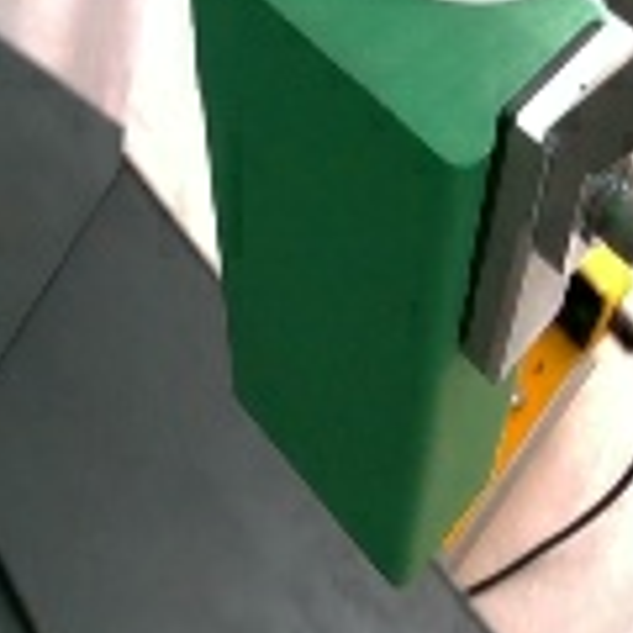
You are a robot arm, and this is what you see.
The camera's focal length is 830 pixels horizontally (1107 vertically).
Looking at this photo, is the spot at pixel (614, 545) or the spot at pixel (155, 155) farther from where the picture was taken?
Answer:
The spot at pixel (155, 155) is the farther one.
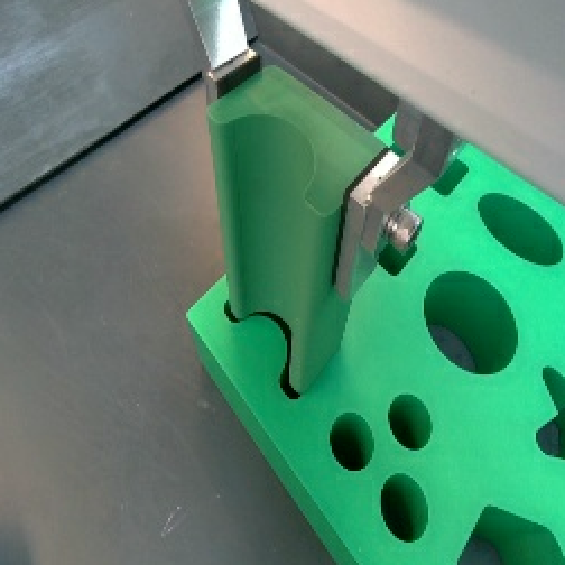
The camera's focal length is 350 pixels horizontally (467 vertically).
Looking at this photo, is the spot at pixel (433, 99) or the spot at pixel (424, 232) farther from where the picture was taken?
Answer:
The spot at pixel (424, 232) is the farther one.
